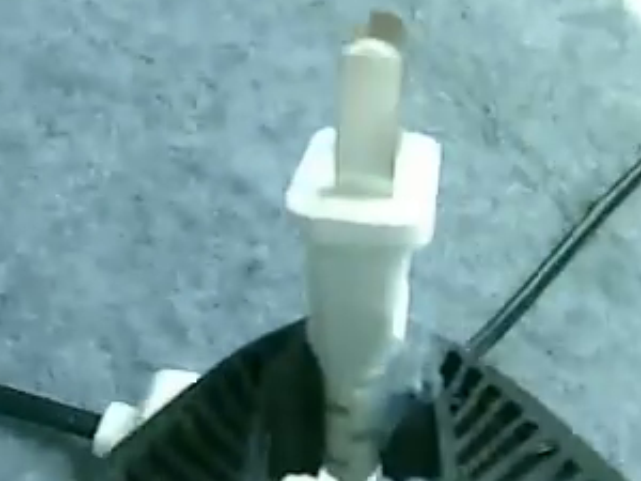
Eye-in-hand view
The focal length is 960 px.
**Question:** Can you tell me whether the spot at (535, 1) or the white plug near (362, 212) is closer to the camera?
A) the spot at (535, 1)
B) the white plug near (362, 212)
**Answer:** B)

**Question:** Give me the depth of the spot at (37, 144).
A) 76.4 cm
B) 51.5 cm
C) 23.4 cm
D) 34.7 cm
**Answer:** C)

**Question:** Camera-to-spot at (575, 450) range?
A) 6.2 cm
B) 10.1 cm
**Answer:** B)

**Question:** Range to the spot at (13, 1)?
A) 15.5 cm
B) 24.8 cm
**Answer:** B)

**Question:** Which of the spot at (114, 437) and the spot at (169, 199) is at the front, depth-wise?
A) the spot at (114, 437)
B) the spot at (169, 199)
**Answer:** A)

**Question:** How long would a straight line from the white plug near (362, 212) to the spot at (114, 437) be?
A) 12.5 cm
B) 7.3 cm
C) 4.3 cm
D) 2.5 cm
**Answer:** A)

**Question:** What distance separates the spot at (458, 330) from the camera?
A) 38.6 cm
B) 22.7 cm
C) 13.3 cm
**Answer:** B)

